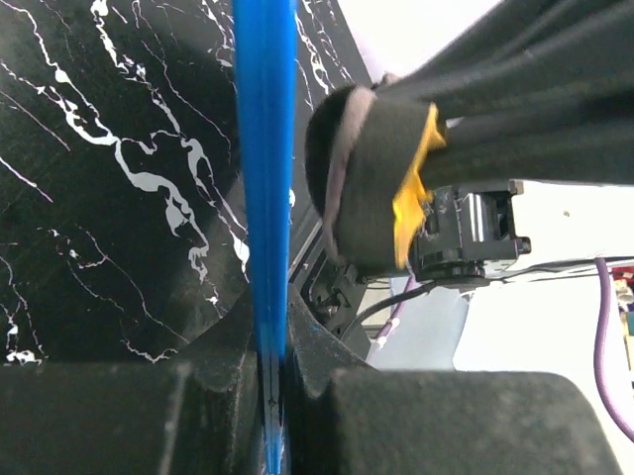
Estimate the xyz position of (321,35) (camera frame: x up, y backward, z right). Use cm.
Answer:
(21.8, -46.3, 0.4)

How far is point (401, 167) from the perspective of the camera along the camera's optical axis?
0.262 ft

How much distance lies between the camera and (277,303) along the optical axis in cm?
7.1

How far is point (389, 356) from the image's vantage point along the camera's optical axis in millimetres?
482

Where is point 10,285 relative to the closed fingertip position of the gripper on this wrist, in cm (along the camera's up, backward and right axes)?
(-0.2, -2.8, -11.9)

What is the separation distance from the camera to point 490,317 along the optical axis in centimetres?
81.8

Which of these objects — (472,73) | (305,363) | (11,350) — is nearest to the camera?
(305,363)

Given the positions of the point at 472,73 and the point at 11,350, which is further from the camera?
the point at 11,350

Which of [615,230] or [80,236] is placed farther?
[615,230]

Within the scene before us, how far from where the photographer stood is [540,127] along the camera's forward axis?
0.306 ft

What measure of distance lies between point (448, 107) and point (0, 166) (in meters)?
0.191

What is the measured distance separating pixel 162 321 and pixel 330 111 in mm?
197

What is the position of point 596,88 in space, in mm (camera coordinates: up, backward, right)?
(28, -85, 52)

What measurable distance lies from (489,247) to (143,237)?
0.246 meters

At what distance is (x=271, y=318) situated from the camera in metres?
0.074

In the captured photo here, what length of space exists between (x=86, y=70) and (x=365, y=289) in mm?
318

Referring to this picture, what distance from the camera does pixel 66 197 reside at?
0.204 m

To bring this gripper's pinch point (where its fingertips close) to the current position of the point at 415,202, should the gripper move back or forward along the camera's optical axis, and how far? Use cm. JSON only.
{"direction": "back", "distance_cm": 5.7}

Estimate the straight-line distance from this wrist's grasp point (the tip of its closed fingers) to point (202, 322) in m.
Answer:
0.135

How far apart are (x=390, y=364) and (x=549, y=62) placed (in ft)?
1.426

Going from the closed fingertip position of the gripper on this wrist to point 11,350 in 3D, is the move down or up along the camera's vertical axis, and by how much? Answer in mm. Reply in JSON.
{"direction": "down", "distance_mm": 30}

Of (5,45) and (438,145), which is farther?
(5,45)

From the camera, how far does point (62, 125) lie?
0.680 ft

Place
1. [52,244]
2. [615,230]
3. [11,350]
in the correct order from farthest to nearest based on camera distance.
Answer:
[615,230] → [52,244] → [11,350]

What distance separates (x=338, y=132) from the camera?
3.17 inches

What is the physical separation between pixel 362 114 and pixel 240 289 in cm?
23.6

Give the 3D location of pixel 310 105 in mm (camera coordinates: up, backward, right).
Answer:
(129, -422, -7)
